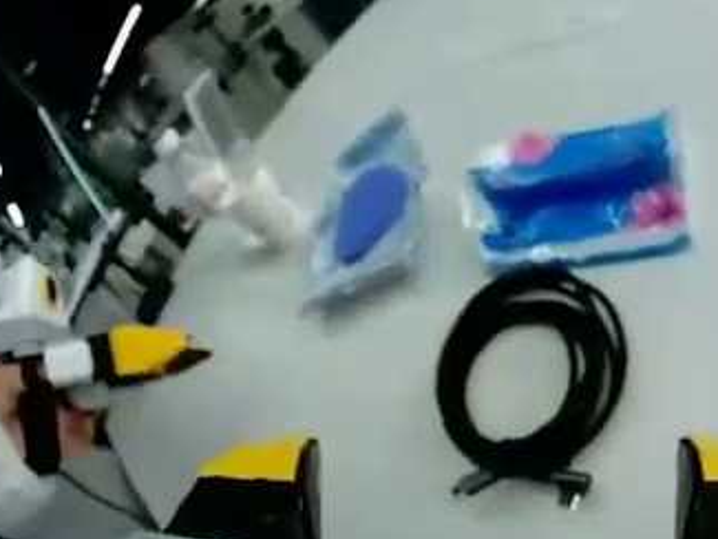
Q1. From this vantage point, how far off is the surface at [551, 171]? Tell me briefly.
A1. Roughly 0.247 m from the viewpoint.

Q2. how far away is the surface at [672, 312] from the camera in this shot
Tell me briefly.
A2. Depth: 0.178 m.

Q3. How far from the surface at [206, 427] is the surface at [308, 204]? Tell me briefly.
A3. Straight line: 0.271 m.

